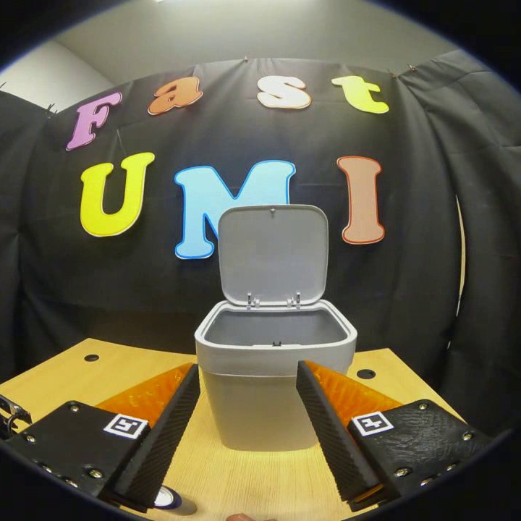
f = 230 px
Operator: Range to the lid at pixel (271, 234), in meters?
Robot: 0.379 m
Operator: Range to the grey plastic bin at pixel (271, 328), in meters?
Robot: 0.417 m
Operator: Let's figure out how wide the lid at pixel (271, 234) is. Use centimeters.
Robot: 18.9 cm
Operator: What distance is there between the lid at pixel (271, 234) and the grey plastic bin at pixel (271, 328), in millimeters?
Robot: 196 mm
